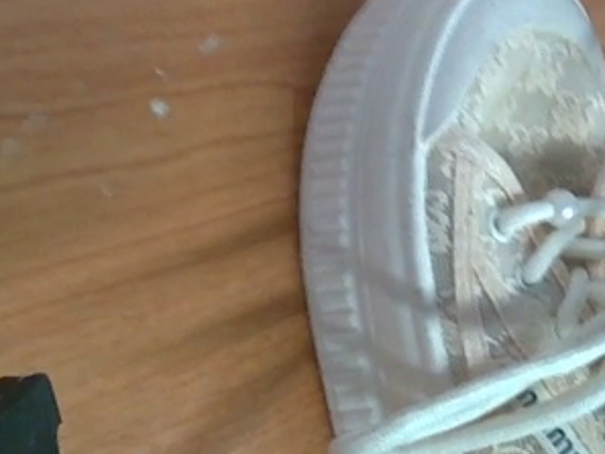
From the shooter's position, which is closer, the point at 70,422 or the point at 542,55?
the point at 70,422

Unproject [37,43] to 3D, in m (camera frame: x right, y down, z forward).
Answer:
(-0.063, -0.044, 0.197)

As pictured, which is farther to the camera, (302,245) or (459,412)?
(302,245)

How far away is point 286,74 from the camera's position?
231 mm

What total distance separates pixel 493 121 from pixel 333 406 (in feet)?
0.281

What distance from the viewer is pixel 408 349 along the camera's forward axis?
0.647 ft

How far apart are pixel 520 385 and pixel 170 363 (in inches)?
3.27

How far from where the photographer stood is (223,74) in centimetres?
22.1

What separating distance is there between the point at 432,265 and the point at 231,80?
7.6 cm

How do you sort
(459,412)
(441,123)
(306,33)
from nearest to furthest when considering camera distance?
1. (459,412)
2. (441,123)
3. (306,33)

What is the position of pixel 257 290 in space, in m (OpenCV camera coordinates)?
(-0.011, 0.016, 0.216)

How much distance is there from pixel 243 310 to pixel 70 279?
44mm

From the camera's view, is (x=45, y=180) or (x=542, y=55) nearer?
(x=45, y=180)

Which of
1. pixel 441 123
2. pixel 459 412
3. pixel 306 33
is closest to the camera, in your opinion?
pixel 459 412

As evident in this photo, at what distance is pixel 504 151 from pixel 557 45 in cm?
4.2

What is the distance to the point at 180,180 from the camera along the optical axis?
0.210m

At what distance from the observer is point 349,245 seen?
0.206 m

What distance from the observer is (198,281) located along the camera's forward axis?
208mm

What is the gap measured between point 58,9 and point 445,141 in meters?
0.101

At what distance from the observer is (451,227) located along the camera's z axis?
0.197m

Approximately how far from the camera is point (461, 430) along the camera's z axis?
0.597 feet

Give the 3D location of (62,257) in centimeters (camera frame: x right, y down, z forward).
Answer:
(-5.4, 0.6, 19.2)

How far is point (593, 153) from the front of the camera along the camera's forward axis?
0.226 meters
